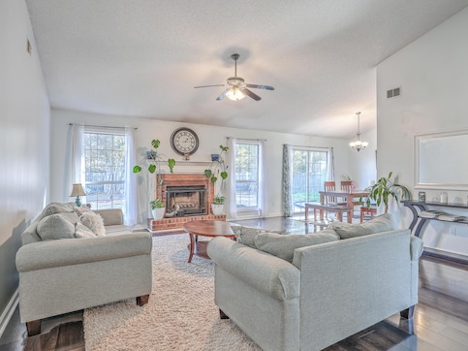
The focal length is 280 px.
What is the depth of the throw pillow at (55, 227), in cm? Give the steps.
Endpoints: (35, 228), (75, 225)
Physical size: about 34.6 cm
Size in pixels = sqrt((75 - 35)^2 + (228 - 225)^2) = 40 px
Depth = focal length * physical size / size in pixels = 280 * 34.6 / 40 = 242.2 cm
